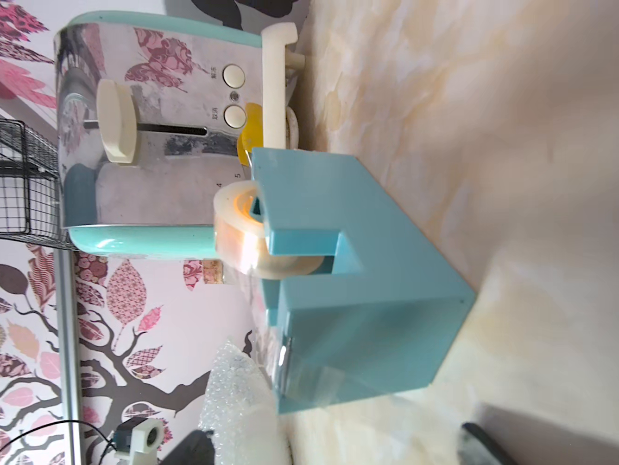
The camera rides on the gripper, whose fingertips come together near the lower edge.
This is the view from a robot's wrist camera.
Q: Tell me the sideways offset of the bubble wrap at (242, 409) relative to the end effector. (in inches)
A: 4.4 in left
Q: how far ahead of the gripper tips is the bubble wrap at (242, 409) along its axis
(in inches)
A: 7.7 in
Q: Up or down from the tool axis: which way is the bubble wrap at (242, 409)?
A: down
